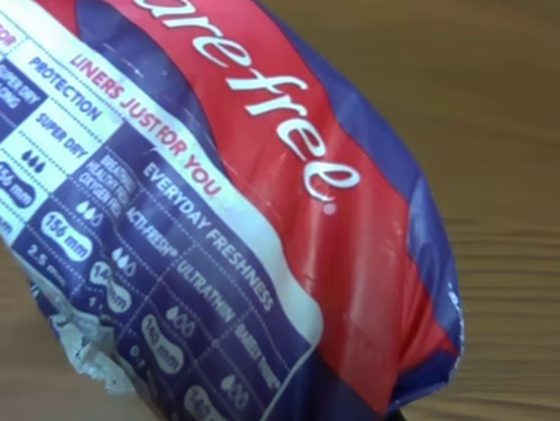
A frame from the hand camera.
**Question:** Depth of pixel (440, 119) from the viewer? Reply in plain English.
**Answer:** Around 38.4 cm.

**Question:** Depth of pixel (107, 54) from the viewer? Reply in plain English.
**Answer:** Around 7.2 cm.

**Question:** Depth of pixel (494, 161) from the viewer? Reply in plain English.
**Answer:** Around 37.4 cm.

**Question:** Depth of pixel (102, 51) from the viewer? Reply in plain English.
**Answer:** Around 7.2 cm.

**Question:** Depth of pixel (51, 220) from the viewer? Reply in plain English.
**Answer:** Around 6.6 cm.

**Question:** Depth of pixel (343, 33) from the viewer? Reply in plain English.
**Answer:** Around 40.8 cm.

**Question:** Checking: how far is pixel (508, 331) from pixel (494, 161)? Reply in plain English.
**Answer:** Roughly 13.3 cm in a straight line.

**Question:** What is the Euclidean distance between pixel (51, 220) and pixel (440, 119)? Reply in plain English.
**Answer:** Looks like 36.3 cm.

